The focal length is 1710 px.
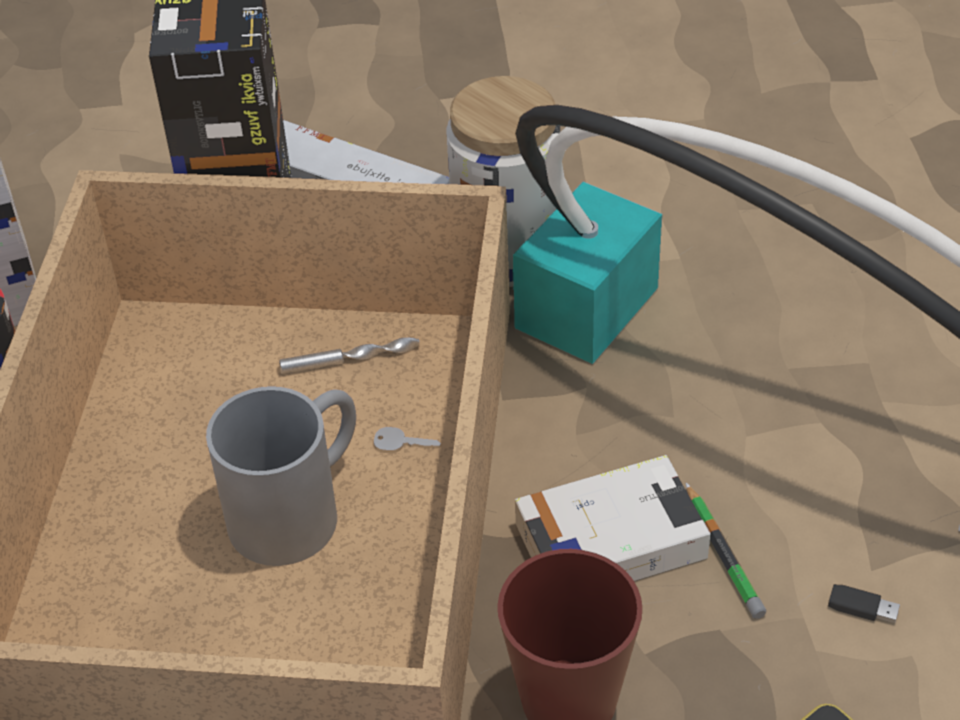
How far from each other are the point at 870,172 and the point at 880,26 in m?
0.20

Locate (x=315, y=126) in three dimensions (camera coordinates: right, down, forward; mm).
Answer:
(-136, -193, 1414)

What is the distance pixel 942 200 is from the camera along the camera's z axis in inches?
52.20

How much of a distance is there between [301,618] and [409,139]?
1.558 feet

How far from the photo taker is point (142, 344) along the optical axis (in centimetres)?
124.4

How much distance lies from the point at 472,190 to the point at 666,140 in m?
0.20

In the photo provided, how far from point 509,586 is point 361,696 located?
0.11 m

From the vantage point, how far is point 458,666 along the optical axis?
1.00 m

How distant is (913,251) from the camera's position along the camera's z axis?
50.70 inches

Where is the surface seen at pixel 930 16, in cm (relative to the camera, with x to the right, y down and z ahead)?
(39.2, -29.9, 149.0)

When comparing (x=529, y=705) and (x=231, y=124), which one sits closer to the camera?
(x=529, y=705)

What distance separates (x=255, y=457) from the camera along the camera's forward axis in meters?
1.12

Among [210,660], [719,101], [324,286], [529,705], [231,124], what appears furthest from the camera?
[719,101]

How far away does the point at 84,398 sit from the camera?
1.20 metres

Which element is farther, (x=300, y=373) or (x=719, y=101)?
(x=719, y=101)

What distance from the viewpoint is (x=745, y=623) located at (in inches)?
41.88

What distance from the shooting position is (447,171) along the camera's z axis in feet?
4.49
